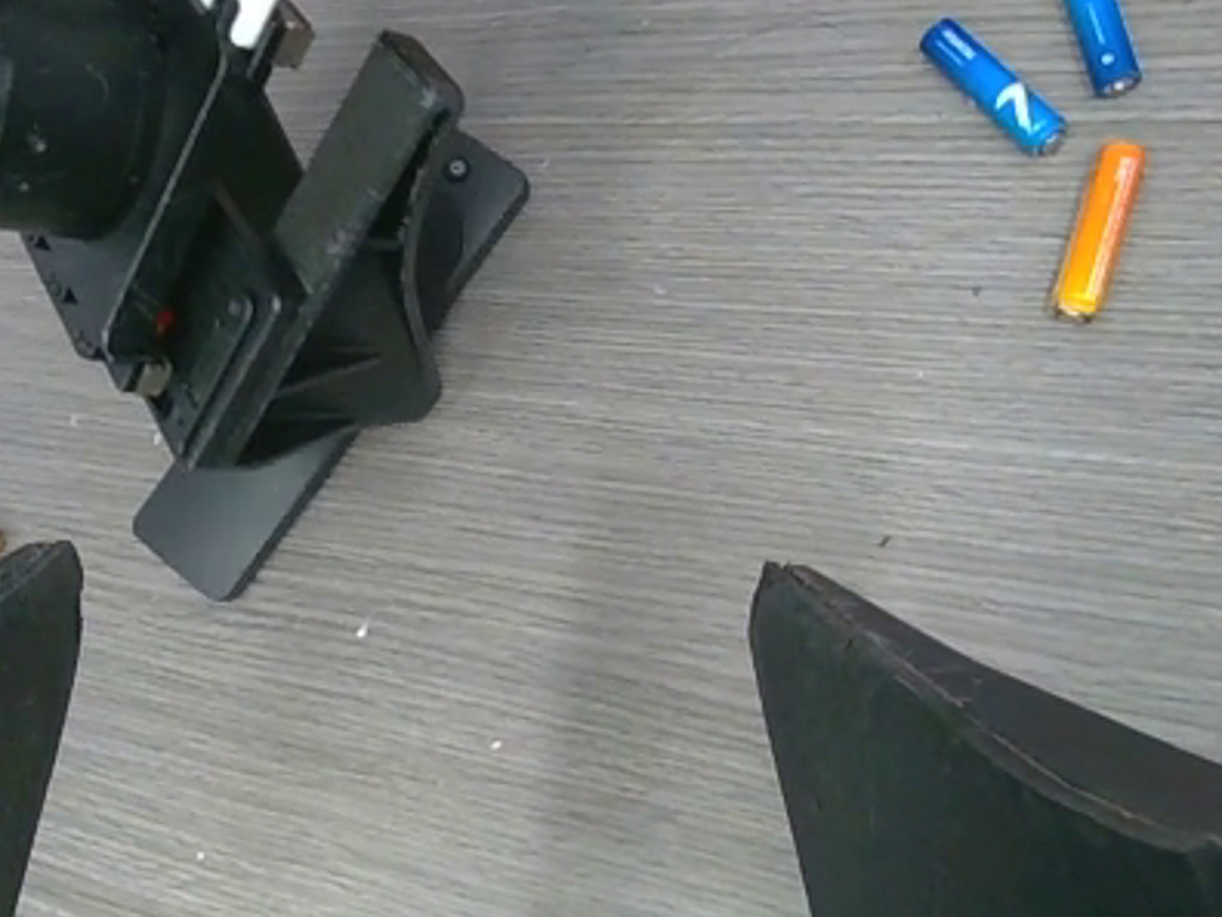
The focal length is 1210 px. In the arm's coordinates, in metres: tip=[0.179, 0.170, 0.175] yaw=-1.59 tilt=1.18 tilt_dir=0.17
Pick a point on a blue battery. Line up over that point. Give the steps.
Blue battery: at (1029, 118)
Where the gripper would land: (697, 679)
Error right in the image ≈ 0.088 m
Error up in the image ≈ 0.128 m
Image right, in the arm's axes = (cos(yaw), sin(yaw)) = (cos(-1.59), sin(-1.59)) = (-0.019, -1.000)
Image up, in the arm's axes = (-sin(yaw), cos(yaw)) = (1.000, -0.019)
Move = error right · image right + error up · image up = 0.088 · (-0.019, -1.000) + 0.128 · (1.000, -0.019) = (0.126, -0.090) m
Goal = tip + move = (0.179, 0.170) + (0.126, -0.090) = (0.305, 0.080) m
Distance to move = √(0.126² + (-0.090)²) = 0.155 m
Lined up to begin with (within 0.02 m)? 0.155 ≥ 0.02, so no
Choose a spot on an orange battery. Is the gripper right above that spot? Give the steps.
Orange battery: at (1112, 192)
Where the gripper would land: (697, 679)
Error right in the image ≈ 0.102 m
Error up in the image ≈ 0.106 m
Image right, in the arm's axes = (cos(yaw), sin(yaw)) = (cos(-1.59), sin(-1.59)) = (-0.019, -1.000)
Image up, in the arm's axes = (-sin(yaw), cos(yaw)) = (1.000, -0.019)
Move = error right · image right + error up · image up = 0.102 · (-0.019, -1.000) + 0.106 · (1.000, -0.019) = (0.104, -0.104) m
Goal = tip + move = (0.179, 0.170) + (0.104, -0.104) = (0.283, 0.066) m
Distance to move = √(0.104² + (-0.104)²) = 0.147 m
Lined up (within 0.02 m)? 0.147 ≥ 0.02, so no
